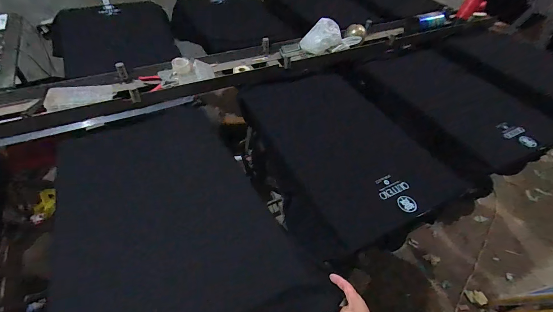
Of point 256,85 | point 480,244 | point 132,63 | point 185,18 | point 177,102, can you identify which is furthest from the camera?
point 480,244

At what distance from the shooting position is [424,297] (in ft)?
4.563

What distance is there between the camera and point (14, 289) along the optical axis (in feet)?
4.215

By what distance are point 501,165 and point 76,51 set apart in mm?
1723

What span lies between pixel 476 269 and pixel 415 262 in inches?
13.69

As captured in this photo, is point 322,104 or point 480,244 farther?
point 480,244

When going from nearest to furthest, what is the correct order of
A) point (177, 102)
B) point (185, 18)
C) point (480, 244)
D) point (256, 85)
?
point (177, 102), point (256, 85), point (185, 18), point (480, 244)

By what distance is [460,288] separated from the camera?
1480mm

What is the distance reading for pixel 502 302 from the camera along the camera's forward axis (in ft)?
4.616

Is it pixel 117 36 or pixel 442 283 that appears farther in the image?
pixel 442 283

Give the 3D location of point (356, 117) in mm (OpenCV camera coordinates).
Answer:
(281, -135, 975)

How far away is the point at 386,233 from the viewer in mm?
1523

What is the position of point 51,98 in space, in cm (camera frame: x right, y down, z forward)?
(-69.1, -17.7, 85.1)

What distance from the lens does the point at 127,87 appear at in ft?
3.199

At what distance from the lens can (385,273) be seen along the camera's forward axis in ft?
4.868

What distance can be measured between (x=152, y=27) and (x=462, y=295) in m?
2.093

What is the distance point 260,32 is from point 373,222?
1128 mm

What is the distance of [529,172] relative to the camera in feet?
6.858

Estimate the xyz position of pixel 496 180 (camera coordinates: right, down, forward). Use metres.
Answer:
(1.450, 0.163, 1.832)

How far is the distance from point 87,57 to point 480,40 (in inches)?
71.84

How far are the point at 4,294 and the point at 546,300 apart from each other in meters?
2.451

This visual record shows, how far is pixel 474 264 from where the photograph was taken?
151.1cm

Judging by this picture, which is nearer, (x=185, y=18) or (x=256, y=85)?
(x=256, y=85)
